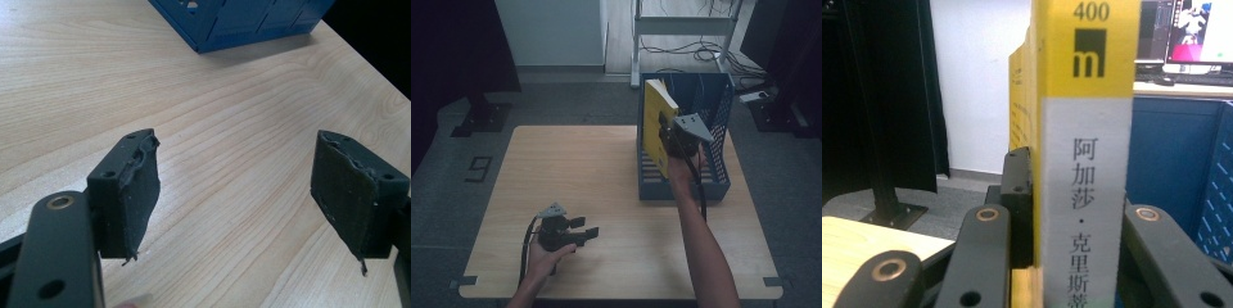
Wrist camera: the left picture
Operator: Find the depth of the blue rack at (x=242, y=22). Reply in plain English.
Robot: It's about 0.272 meters away.
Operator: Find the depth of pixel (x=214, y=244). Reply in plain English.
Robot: It's about 0.166 meters away.
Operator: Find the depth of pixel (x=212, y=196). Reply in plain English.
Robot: It's about 0.184 meters away.
